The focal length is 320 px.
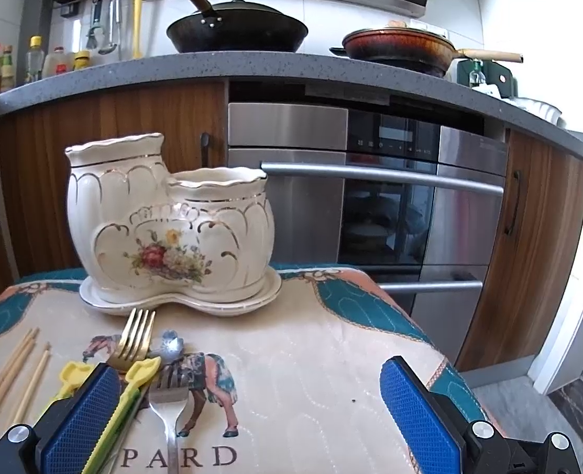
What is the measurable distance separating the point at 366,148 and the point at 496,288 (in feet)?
1.614

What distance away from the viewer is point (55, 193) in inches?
18.66

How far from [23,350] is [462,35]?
1.564 m

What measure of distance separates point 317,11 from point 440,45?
0.493 metres

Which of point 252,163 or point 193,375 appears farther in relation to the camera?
point 252,163

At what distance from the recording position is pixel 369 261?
2.031ft

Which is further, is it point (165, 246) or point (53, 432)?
point (165, 246)

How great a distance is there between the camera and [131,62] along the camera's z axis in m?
0.411

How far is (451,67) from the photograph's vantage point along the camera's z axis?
96.9cm

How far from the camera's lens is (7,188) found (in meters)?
0.447

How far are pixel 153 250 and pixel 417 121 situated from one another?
1.689ft

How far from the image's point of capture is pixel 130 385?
0.167m

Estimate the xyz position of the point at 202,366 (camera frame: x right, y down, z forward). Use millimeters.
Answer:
(-60, 88, 201)

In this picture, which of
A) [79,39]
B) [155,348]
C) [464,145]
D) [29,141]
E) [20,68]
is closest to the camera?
[155,348]

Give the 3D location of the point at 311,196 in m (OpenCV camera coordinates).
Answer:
(0.035, -0.070, 0.554)

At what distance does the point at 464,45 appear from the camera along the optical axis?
1.022 metres

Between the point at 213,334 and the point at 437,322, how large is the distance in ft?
2.037

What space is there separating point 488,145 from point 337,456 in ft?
2.186

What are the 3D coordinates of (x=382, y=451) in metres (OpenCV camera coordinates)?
(0.052, 0.111, 0.140)

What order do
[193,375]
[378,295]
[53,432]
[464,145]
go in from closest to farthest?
1. [53,432]
2. [193,375]
3. [378,295]
4. [464,145]

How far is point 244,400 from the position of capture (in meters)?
0.175

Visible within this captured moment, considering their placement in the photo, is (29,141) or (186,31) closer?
(29,141)

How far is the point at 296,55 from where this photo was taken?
452 mm
